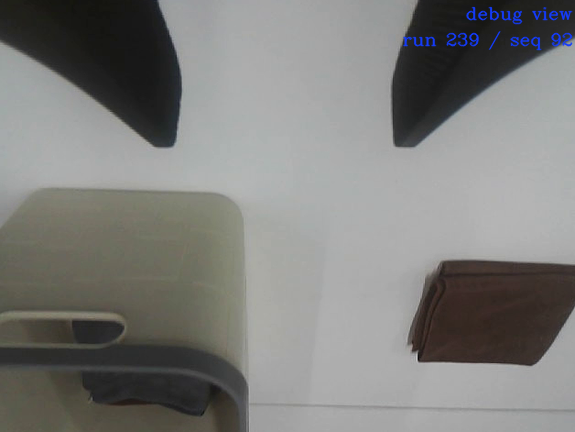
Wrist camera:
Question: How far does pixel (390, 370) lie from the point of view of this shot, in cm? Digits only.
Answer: 61.4

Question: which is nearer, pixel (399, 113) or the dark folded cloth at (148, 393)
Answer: pixel (399, 113)

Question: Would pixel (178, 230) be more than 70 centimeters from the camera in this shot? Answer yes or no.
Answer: no

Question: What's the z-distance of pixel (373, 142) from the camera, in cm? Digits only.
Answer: 42.0

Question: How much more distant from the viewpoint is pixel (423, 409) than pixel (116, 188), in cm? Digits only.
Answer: 22.1

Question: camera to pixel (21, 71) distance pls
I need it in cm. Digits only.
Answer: 37.9

